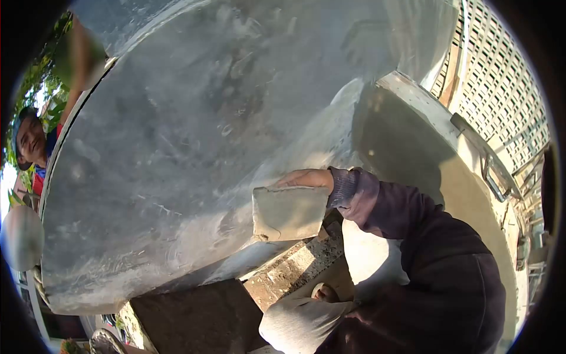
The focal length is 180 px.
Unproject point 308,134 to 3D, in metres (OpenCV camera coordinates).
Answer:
(0.064, -0.120, 0.375)

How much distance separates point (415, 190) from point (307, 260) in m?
1.723

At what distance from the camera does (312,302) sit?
1.038 feet

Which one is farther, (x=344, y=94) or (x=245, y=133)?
(x=344, y=94)

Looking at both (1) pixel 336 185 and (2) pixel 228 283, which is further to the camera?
(2) pixel 228 283

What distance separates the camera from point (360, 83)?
33.8 centimetres

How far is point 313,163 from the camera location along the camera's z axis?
0.514 m

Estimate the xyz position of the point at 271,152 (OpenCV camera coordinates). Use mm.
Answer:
(-13, -69, 331)

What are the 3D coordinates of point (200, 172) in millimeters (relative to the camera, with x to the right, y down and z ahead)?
(-110, -25, 239)

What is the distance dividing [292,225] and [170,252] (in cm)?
28.8

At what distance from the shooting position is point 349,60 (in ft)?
0.825

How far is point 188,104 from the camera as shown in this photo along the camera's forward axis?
0.152 m

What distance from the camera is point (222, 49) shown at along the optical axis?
126 millimetres

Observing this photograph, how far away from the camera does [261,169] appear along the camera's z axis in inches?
13.72

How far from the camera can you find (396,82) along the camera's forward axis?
0.357 m

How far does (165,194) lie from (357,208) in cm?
29.5

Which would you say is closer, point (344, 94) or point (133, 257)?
point (133, 257)

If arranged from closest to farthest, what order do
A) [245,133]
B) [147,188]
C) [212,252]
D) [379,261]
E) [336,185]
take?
1. [147,188]
2. [245,133]
3. [336,185]
4. [379,261]
5. [212,252]

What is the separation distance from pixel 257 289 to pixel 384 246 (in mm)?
1992

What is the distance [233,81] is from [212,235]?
360mm

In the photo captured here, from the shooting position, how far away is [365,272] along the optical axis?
0.356m

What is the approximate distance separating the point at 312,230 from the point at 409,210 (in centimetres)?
16.8

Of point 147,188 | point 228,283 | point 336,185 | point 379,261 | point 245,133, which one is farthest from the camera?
point 228,283
